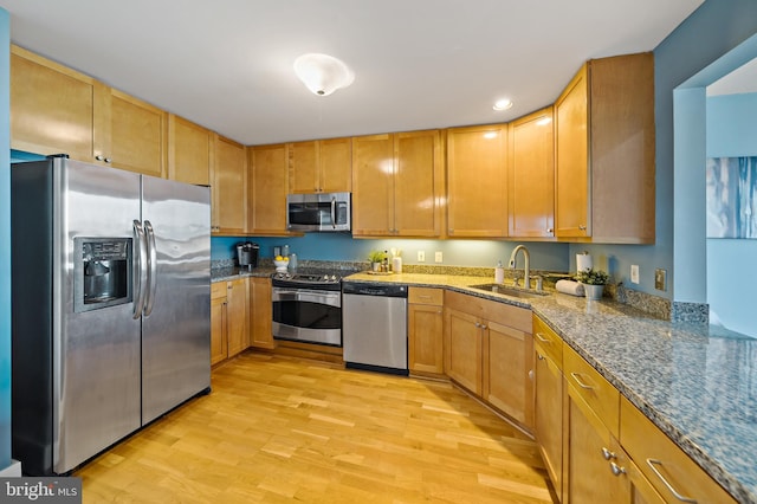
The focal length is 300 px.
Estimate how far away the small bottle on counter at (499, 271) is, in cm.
278.5
